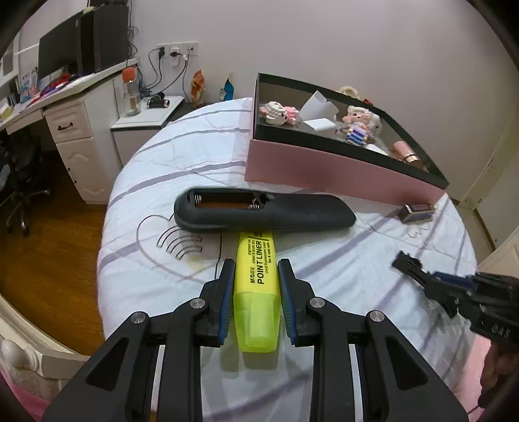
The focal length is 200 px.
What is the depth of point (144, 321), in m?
0.062
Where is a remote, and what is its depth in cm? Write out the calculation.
Position in the image: (263, 209)
Edge pixels: (264, 191), (264, 231)
Apparent size = 231 − 191 = 40 px
Actual size ≈ 2.9 cm
Depth = focal length × actual size / apparent size = 200 × 2.9 / 40 = 14.5 cm
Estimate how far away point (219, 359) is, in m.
0.091
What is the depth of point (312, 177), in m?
0.186
